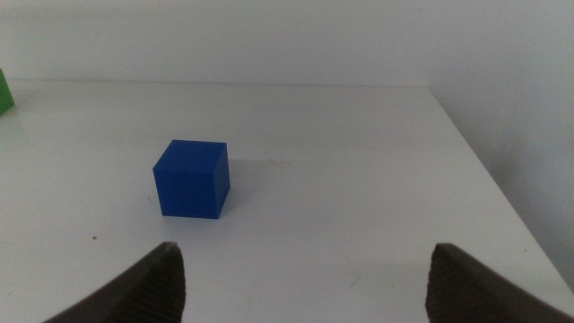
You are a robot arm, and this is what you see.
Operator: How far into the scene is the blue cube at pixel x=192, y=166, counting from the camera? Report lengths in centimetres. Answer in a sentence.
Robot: From where the picture was taken, the blue cube at pixel x=192, y=166 is about 34.0 cm away.
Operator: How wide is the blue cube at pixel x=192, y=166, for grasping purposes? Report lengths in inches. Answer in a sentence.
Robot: To grasp the blue cube at pixel x=192, y=166, the gripper must open about 2.7 in.
